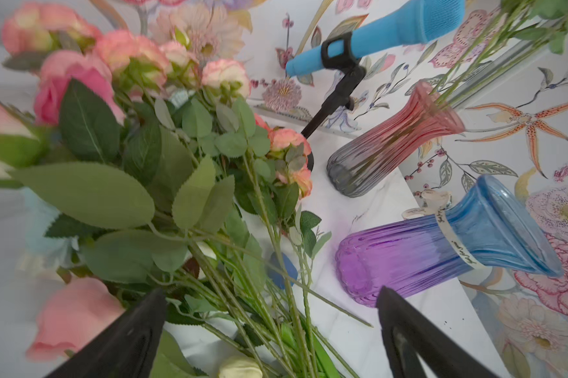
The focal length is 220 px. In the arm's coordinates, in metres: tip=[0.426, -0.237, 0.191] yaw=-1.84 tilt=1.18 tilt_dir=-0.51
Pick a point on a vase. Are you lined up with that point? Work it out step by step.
Vase: pixel (367, 159)
Going straight down, the gripper lands at: (183, 331)
Offset right in the image: about 0.251 m
Offset up in the image: about 0.252 m
Image right, in the arm's axes = (cos(yaw), sin(yaw)) = (cos(-1.84), sin(-1.84)) = (-0.266, -0.964)
Image up, in the arm's axes = (-sin(yaw), cos(yaw)) = (0.964, -0.266)
Move = offset right * image right + offset up * image up = 0.251 * (-0.266, -0.964) + 0.252 * (0.964, -0.266) = (0.176, -0.309) m
Goal = tip + move = (0.426, -0.237) + (0.176, -0.309) = (0.602, -0.546) m
Distance to move = sqrt(0.176^2 + (-0.309)^2) = 0.356 m
Lined up (within 0.02 m)? 0.356 >= 0.02, so no
